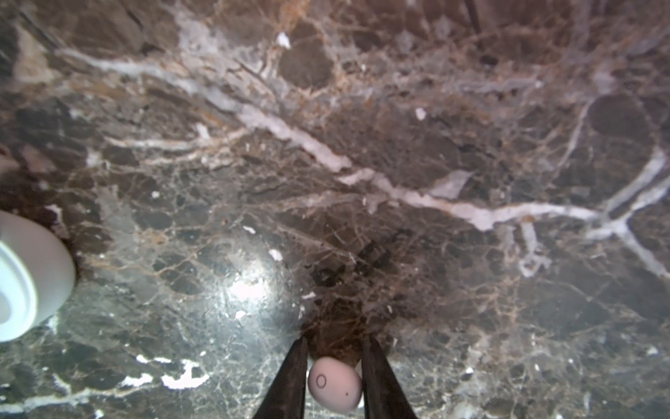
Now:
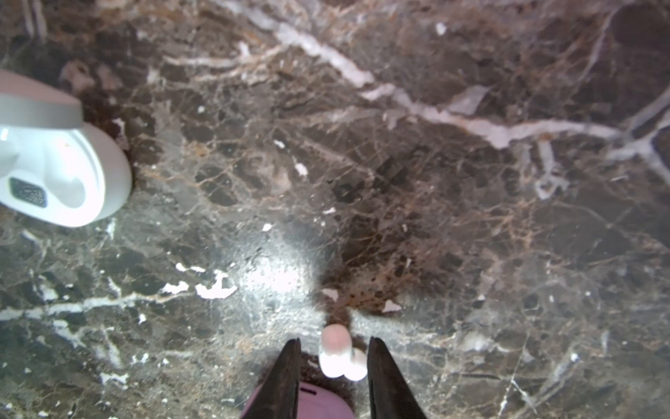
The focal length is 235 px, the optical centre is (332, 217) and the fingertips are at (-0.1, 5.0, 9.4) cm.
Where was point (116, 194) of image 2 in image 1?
[56, 286]
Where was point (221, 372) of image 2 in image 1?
out of view
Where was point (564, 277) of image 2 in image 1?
[548, 347]
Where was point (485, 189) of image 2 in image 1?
[470, 269]
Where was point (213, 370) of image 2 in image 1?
out of view
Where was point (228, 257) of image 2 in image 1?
[197, 346]
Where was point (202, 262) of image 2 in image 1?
[167, 353]
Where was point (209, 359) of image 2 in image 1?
out of view
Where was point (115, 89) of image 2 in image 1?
[46, 172]
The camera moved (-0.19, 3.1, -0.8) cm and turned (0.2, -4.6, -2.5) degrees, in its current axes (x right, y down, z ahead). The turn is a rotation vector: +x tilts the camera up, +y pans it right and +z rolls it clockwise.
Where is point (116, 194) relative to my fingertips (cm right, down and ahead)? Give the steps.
Match in image 1: (56, 286)
Lens distortion: small
Corrected for the turn = (56, 286) rotated by (-0.2, 4.6, 2.5) degrees = (94, 270)
Shift in y = 270 − 194 = 76 px
Pixels from centre = 270 − 217 = 53 px
Depth = (focal length × move down − pixels from centre × move ahead) ÷ shift = (235 × 3.1 − 53 × (-0.8)) ÷ 76 = (728.5 − (-42.4)) ÷ 76 = 770.9 ÷ 76 = 10.1 cm
Right of the camera = (x − centre x) × depth ÷ focal length = (116 − 332) × 10.1 ÷ 235 = -9.3 cm
Down from the camera = (y − centre y) × depth ÷ focal length = (194 − 217) × 10.1 ÷ 235 = -1.0 cm
From the fingertips = (right, down, depth) − fingertips = (-9.3, -1.0, 10.1) − (-0.1, 5.0, 9.4) = (-9.2, -6.0, 0.7) cm
If I closed now, would that point be between the fingertips? no
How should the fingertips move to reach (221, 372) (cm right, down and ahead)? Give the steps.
Match in image 1: out of view, so can't triangulate
Estimated depth ≈ 12.9 cm
Right of the camera ≈ -6.1 cm
Down from the camera ≈ 8.0 cm
From the fingertips = (right, down, depth) − fingertips = (-6.1, 8.0, 12.9) − (-0.1, 5.0, 9.4) = (-6.0, 3.0, 3.5) cm
If I closed now, would that point be between the fingertips? no
